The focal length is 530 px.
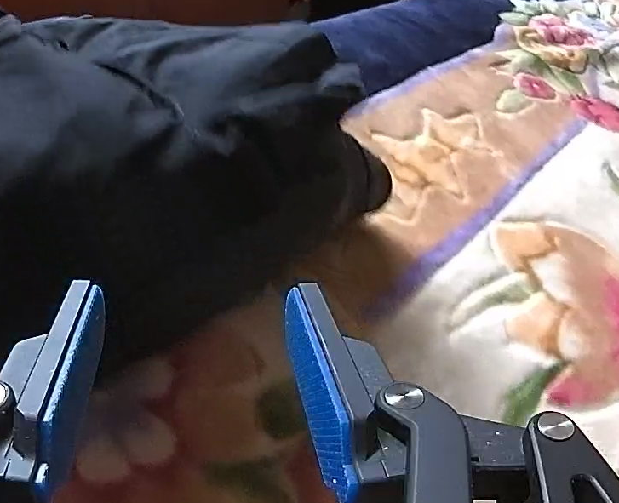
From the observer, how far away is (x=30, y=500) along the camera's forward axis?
0.062 m

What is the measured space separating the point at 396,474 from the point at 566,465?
0.027 meters

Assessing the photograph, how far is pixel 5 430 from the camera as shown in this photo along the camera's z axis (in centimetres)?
6.8

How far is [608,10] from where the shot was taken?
2.058 ft

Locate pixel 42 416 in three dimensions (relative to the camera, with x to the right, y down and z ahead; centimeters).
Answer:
(-3.9, 2.7, 7.1)

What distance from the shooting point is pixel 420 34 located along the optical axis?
1.638ft

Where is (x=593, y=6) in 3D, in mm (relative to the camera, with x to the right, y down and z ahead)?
(430, -321, 628)

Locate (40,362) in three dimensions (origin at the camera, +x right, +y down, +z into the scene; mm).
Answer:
(-45, 21, 82)

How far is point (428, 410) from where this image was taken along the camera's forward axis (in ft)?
0.264

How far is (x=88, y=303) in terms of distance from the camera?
101mm

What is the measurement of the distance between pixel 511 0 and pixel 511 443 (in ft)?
2.169

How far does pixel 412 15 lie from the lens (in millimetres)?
525

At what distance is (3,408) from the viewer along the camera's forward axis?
68 millimetres

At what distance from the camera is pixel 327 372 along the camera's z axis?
9.0 centimetres
